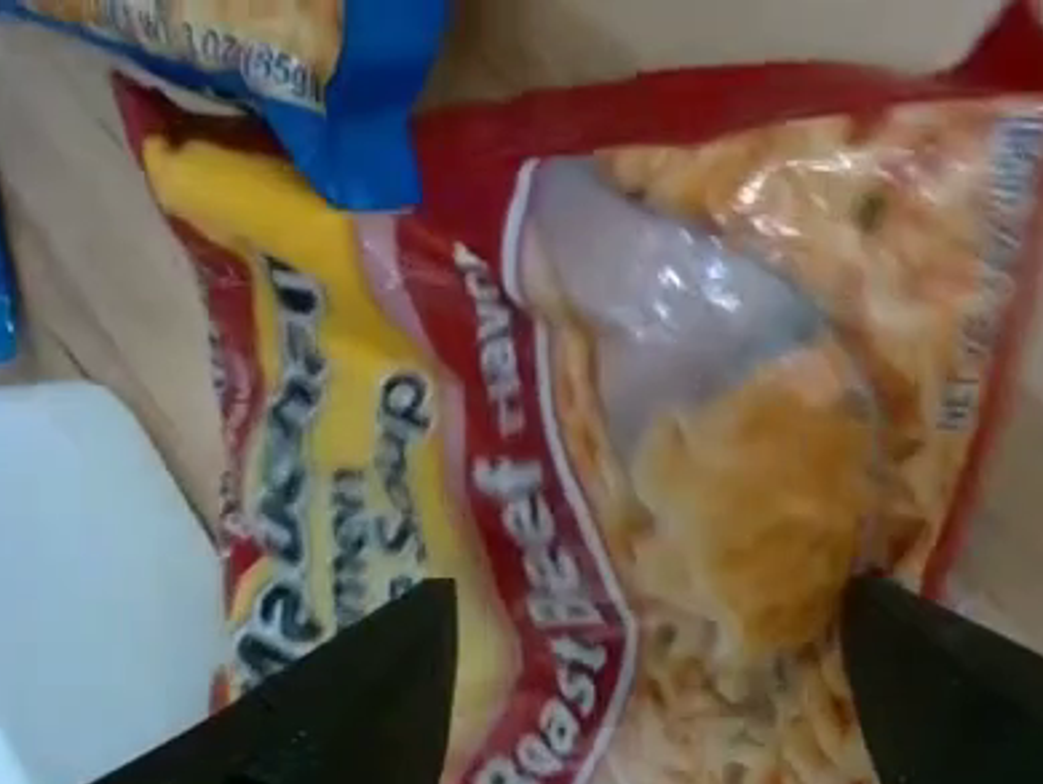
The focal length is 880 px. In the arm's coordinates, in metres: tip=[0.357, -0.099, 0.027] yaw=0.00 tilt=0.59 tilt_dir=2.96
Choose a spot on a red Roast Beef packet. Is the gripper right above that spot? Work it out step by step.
Red Roast Beef packet: at (675, 482)
Where the gripper would land: (673, 624)
Error right in the picture ≈ 0.001 m
Error up in the picture ≈ 0.019 m
Picture right, in the arm's axes = (cos(yaw), sin(yaw)) = (cos(0.00), sin(0.00)) = (1.000, 0.000)
Picture up, in the arm's axes = (-sin(yaw), cos(yaw)) = (0.000, 1.000)
Move = error right · picture right + error up · picture up = 0.001 · (1.000, 0.000) + 0.019 · (0.000, 1.000) = (0.001, 0.019) m
Target = tip + move = (0.357, -0.099) + (0.001, 0.019) = (0.358, -0.080) m
Distance to move = √(0.001² + 0.019²) = 0.019 m
Lined up (within 0.02 m)? 0.019 < 0.02, so yes
